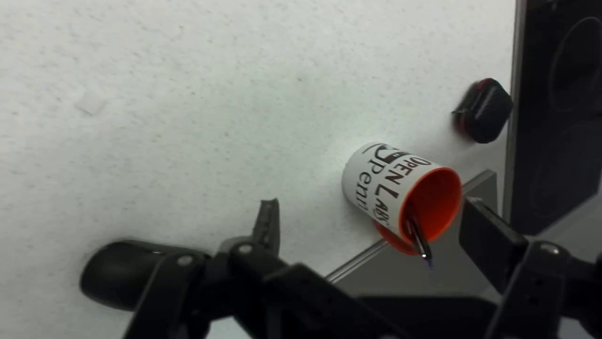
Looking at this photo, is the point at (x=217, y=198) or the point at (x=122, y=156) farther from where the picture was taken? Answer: The point at (x=217, y=198)
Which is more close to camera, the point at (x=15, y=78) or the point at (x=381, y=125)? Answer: The point at (x=15, y=78)
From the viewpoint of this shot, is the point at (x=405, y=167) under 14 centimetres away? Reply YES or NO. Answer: NO
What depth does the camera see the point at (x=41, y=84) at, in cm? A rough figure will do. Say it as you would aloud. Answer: Twenty-five centimetres
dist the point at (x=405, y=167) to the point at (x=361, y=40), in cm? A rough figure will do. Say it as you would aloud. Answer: Fourteen centimetres
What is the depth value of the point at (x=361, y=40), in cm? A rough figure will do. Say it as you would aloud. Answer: Thirty-six centimetres
